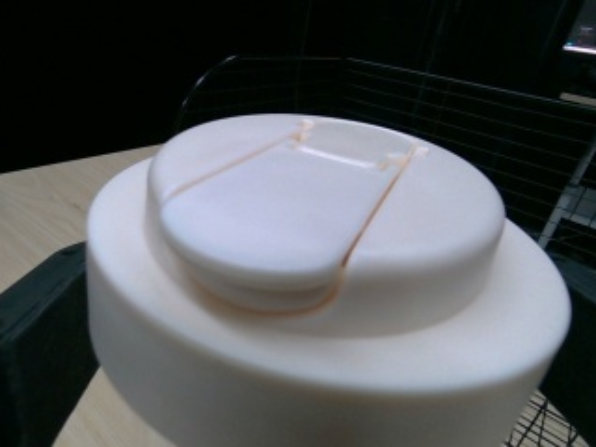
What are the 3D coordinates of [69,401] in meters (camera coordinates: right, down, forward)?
(-0.042, 0.033, 0.072)

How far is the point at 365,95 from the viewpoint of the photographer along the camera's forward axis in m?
1.636

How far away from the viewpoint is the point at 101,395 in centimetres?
21.6

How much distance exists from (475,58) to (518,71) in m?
0.160

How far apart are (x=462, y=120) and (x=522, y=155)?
272 mm

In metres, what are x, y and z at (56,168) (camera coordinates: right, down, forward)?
(-0.286, -0.065, 0.456)

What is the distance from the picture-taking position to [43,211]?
37.0cm

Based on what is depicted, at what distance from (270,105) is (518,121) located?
919mm

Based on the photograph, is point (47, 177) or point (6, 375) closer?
point (6, 375)

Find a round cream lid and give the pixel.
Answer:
(325,243)

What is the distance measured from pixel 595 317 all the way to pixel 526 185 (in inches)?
75.37

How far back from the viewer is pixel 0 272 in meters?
0.284

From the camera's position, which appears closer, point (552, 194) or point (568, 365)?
point (568, 365)

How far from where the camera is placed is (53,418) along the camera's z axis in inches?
2.60

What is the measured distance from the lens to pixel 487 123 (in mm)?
1590

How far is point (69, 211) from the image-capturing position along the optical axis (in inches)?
14.89

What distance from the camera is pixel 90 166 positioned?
47.9 cm

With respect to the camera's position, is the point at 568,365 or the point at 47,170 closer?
the point at 568,365
